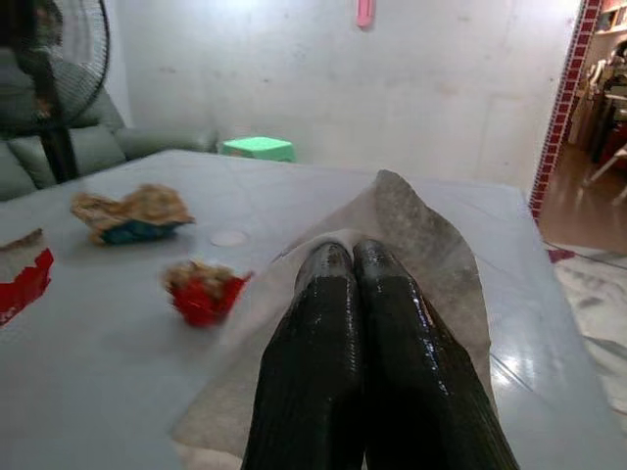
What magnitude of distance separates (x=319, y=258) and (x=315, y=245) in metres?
0.01

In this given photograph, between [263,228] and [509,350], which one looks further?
[263,228]

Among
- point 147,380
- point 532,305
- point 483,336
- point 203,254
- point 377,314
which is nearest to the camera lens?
point 377,314

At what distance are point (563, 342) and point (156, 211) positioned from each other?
0.46m

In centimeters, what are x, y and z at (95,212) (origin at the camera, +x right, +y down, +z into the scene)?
(-26.3, -2.1, 47.8)

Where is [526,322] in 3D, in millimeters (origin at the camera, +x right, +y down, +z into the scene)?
(192, 83, 357)

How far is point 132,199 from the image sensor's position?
1.688 feet

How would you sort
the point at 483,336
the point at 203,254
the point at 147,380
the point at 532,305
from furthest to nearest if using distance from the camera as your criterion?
the point at 203,254 → the point at 532,305 → the point at 147,380 → the point at 483,336

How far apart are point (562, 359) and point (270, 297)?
303mm

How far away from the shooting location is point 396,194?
4.33 inches

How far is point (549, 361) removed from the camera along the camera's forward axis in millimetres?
311

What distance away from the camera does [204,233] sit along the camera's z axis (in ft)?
1.69

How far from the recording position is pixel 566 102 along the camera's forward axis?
1805 mm

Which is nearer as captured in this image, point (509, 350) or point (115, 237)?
point (509, 350)

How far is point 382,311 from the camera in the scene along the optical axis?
6.6 centimetres

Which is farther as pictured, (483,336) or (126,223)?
(126,223)

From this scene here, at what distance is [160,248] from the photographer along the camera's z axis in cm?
47.6

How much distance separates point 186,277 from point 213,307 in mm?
34

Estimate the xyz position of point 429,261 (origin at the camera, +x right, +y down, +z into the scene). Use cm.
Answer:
(3.1, 0.8, 10.6)

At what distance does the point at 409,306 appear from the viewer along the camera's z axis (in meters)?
0.07

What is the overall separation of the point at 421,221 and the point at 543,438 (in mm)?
224

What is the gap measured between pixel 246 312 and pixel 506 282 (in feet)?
1.25

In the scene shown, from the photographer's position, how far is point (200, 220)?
0.55 metres
